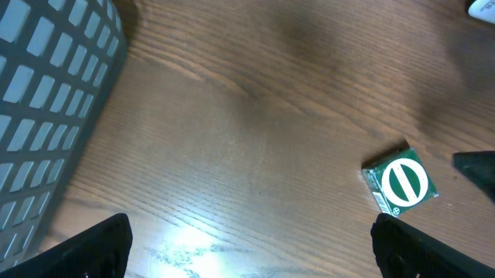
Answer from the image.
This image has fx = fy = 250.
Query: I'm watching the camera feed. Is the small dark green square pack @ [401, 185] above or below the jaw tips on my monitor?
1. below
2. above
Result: 2
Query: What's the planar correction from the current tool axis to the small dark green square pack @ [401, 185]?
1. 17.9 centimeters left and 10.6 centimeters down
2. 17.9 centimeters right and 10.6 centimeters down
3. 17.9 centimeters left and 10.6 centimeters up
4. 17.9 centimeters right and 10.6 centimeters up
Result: 2
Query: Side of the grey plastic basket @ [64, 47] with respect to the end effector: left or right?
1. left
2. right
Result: 1
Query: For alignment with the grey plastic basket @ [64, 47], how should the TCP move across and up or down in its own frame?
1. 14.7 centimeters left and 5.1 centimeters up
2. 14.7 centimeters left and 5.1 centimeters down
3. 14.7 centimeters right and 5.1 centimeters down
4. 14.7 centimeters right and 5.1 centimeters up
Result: 1
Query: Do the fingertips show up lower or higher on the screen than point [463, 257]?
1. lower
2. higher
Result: 2
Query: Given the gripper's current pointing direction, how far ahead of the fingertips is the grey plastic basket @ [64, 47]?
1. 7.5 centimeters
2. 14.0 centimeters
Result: 2
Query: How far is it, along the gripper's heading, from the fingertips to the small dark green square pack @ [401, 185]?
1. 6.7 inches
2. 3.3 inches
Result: 1
